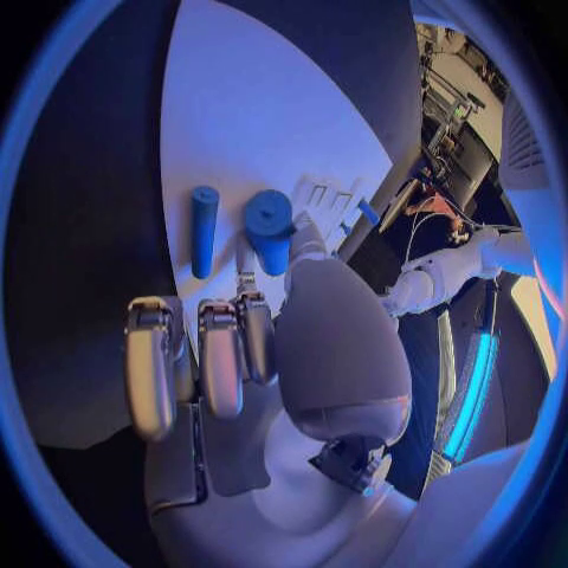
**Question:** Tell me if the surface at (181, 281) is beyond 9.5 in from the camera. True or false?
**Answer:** False.

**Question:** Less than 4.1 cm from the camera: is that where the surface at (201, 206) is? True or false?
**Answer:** False.

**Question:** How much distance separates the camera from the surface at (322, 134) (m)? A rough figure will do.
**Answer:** 0.10 m from the camera.

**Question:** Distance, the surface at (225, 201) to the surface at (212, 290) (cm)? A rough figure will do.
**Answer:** I get 8 cm.

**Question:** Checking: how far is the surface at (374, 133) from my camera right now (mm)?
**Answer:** About 142 mm from the camera.

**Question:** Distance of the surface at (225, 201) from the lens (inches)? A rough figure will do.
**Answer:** That's 4 in.

